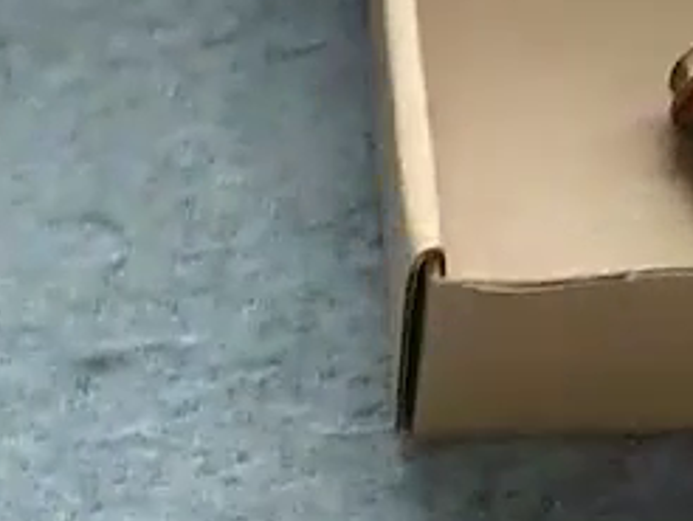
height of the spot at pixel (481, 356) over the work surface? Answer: It's 3.0 centimetres up.
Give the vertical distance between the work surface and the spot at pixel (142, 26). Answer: Its height is 0.0 centimetres.
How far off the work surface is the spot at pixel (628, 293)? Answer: It's 4.5 centimetres up.
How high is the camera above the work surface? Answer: The camera is at 19.4 centimetres.
